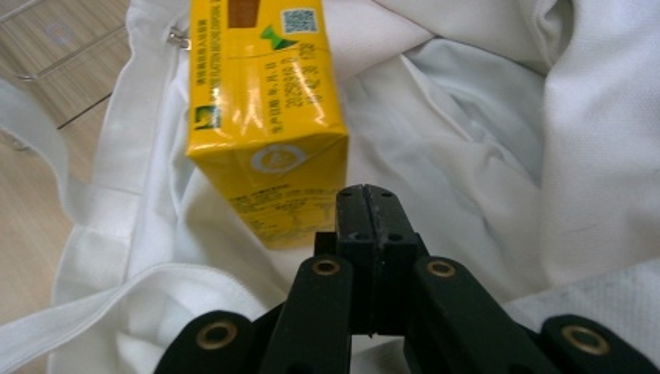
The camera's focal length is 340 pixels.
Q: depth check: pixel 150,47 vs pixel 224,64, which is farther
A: Pixel 150,47.
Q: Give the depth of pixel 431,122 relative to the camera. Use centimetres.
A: 19.5 cm.
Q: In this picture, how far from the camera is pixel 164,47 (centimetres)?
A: 20.2 cm.
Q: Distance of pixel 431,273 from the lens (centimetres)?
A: 6.8 cm.
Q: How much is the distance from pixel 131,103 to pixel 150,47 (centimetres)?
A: 3.5 cm.
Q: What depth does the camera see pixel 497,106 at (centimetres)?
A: 18.8 cm.
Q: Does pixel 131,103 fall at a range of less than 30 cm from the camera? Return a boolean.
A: True
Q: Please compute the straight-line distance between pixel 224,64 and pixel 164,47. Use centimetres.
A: 13.9 cm.
